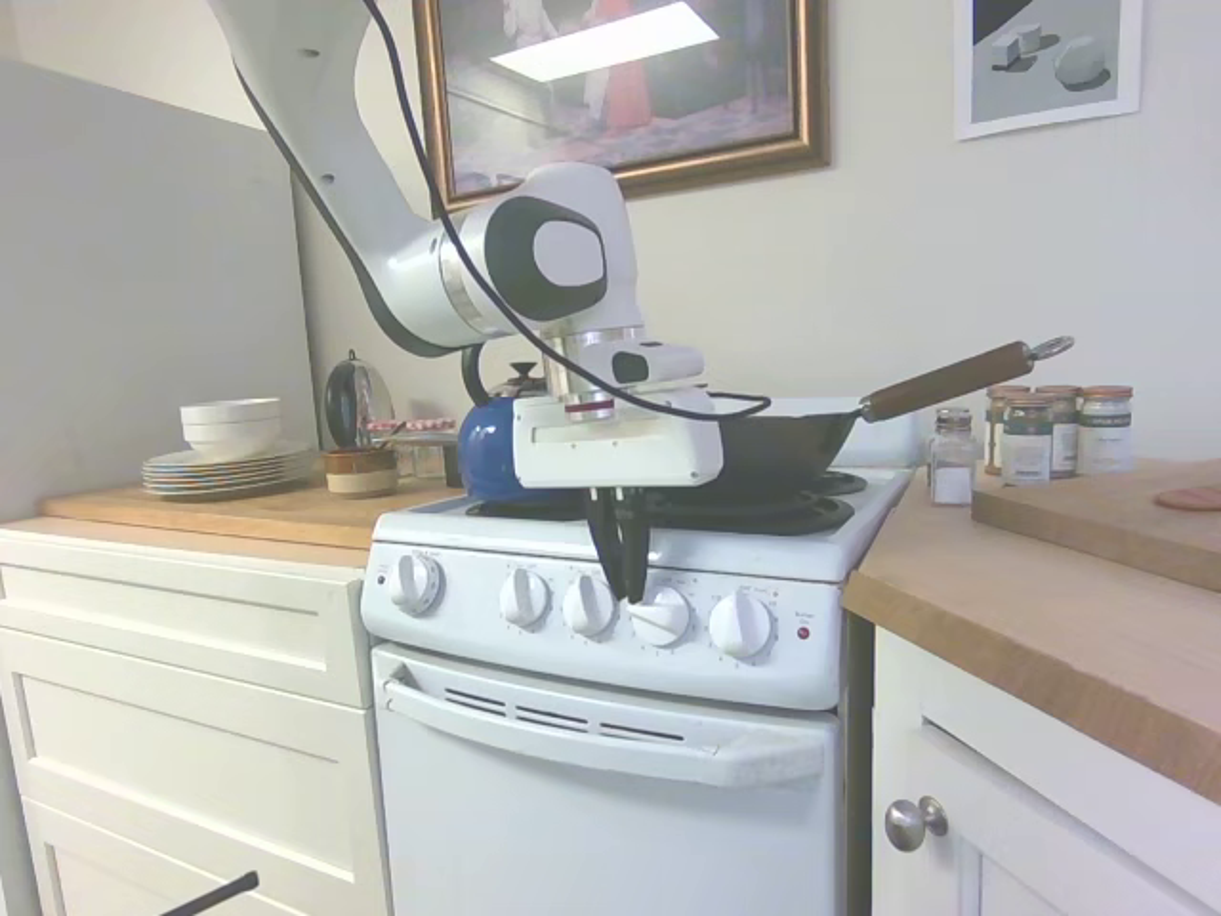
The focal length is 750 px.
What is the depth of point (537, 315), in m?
0.513
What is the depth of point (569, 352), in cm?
58.0
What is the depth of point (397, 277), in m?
0.545
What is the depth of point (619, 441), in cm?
59.6
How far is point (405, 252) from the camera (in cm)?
54.4
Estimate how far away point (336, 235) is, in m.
0.550
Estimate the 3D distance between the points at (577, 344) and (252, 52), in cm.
27.3
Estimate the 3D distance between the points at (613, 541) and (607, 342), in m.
0.166
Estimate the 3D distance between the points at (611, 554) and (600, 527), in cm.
2.4
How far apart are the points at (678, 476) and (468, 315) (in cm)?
19.2
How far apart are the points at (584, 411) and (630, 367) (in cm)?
6.0
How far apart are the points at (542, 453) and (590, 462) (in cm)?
5.4
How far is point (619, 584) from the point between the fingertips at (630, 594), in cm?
1.5
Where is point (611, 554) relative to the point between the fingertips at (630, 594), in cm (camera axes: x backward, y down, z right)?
0.9, -3.5, -1.6
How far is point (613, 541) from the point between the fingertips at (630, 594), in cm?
5.0
